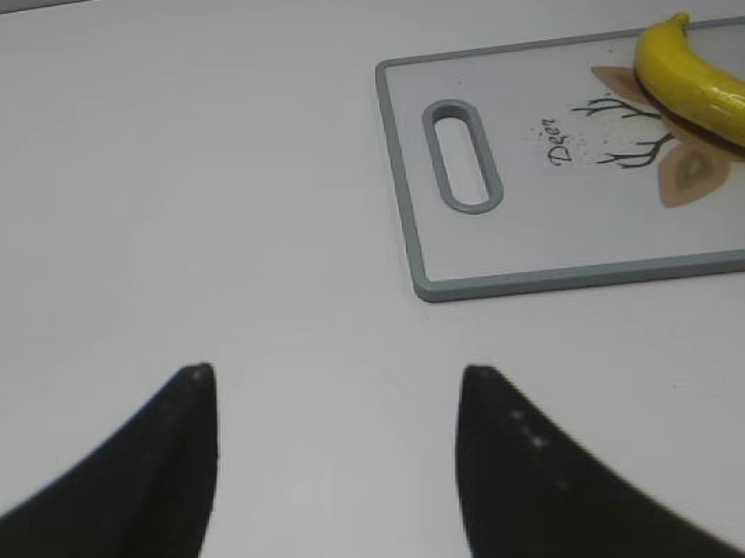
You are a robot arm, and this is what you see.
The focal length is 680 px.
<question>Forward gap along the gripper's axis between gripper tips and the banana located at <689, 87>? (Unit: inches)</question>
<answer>Approx. 13.9 in.</answer>
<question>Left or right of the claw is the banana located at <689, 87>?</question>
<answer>Right, judging by the image.</answer>
